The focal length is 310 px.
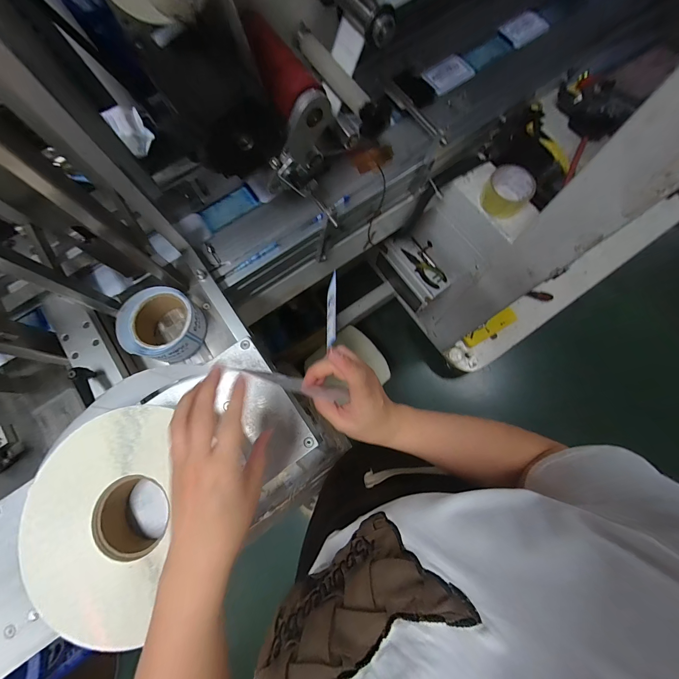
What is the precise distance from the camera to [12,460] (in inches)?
17.22

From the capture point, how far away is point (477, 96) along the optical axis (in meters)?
0.58

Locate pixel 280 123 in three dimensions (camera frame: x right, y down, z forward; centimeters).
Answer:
(-7.0, -25.7, 37.5)

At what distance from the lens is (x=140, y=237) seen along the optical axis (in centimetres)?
41.4

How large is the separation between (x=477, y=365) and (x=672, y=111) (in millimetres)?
1033

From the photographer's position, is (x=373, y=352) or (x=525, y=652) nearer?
(x=525, y=652)

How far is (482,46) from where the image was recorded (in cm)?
60.3

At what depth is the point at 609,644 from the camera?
0.485 ft

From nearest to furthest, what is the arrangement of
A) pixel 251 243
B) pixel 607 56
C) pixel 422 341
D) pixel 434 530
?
pixel 434 530 → pixel 251 243 → pixel 607 56 → pixel 422 341

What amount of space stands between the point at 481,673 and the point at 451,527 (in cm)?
7.6

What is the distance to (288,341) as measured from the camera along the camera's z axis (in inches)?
45.04

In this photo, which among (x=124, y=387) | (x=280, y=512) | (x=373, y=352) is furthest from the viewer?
(x=373, y=352)

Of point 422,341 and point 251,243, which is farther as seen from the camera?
point 422,341

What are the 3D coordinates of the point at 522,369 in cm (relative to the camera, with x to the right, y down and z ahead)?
(81.8, 13.5, 140.3)

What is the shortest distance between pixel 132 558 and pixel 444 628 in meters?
0.33

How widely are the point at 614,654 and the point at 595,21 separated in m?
0.97

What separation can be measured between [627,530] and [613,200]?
1.419ft

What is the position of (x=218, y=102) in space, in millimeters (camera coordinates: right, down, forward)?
(-125, -245, 325)

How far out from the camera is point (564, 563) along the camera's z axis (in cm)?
18.2

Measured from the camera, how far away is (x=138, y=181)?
0.45 meters

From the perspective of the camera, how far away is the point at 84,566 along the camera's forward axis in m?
0.33

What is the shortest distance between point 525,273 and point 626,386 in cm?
93.0

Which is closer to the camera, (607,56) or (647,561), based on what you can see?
(647,561)
